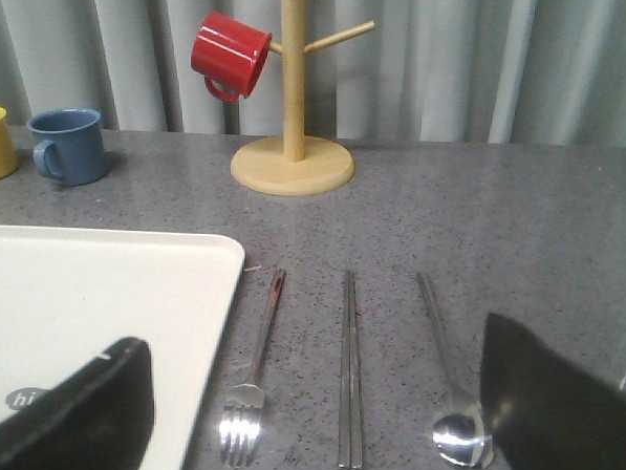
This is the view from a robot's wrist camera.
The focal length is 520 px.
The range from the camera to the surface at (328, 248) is 486 mm.
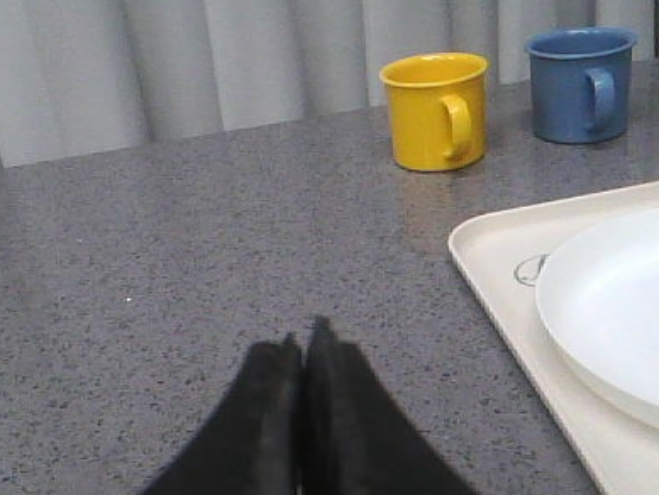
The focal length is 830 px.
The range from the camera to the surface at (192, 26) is 717 mm.
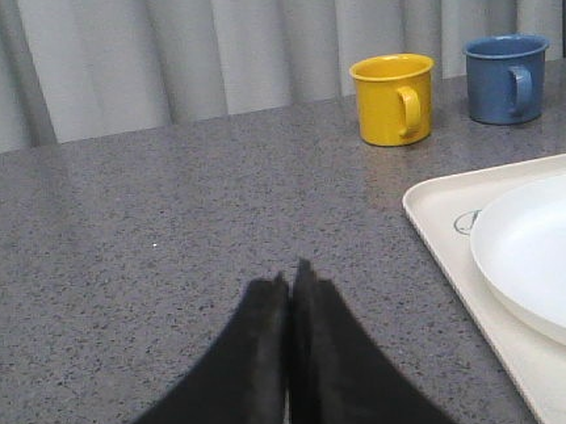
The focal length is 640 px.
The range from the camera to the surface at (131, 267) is 465 mm.
